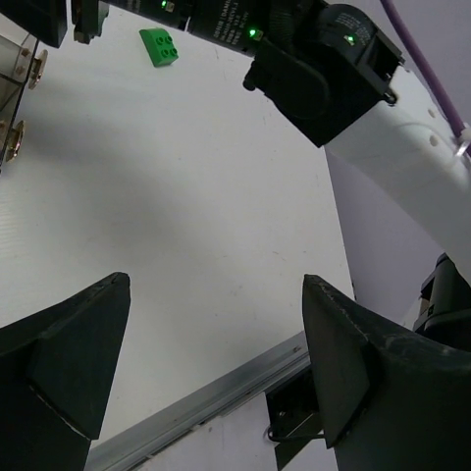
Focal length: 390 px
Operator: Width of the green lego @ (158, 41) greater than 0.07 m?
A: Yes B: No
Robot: B
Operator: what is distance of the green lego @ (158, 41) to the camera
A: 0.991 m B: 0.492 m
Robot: B
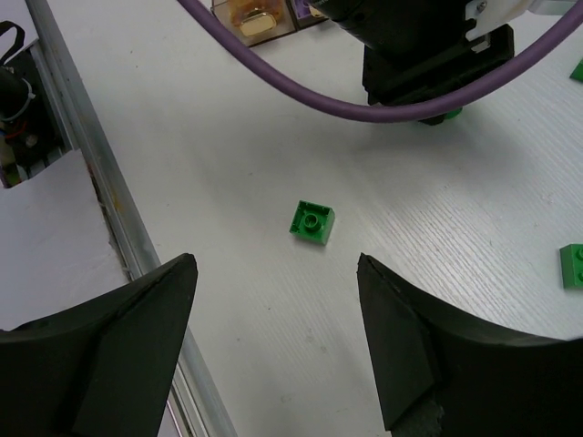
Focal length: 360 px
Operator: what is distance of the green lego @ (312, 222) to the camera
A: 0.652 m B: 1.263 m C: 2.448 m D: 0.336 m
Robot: D
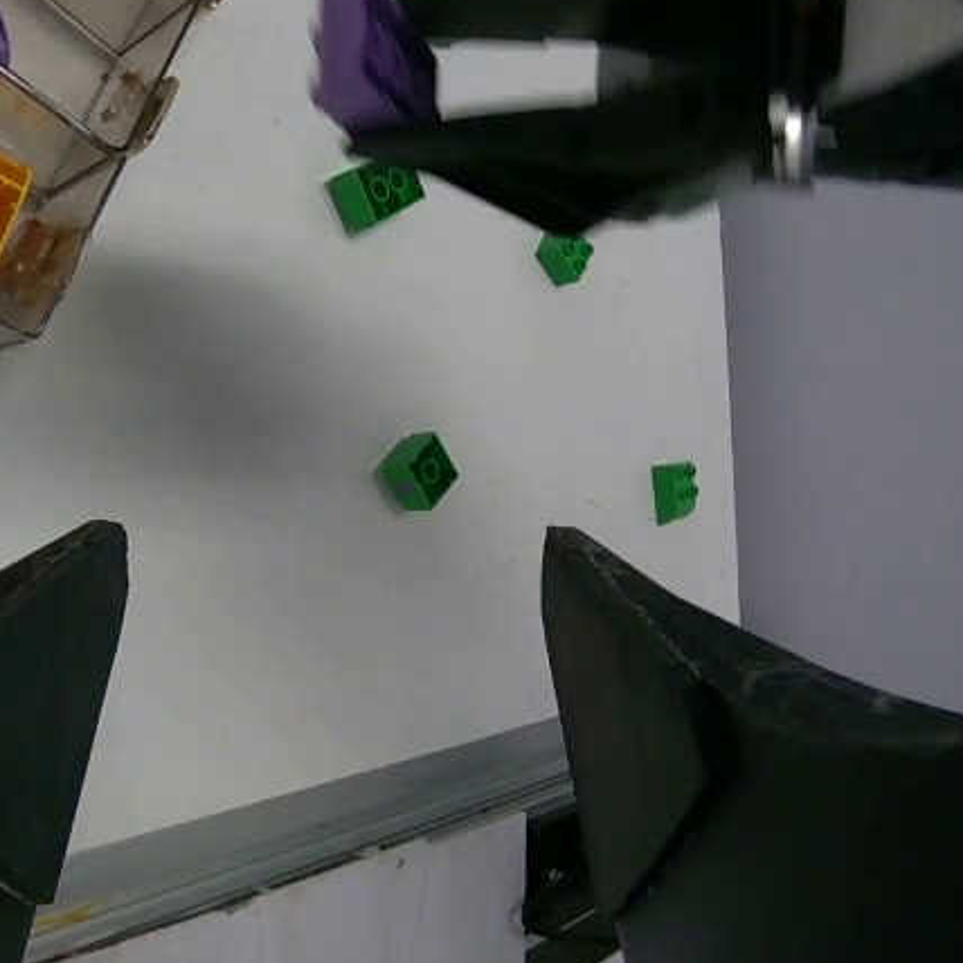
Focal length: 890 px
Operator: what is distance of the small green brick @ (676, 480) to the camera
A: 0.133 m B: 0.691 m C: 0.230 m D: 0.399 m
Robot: B
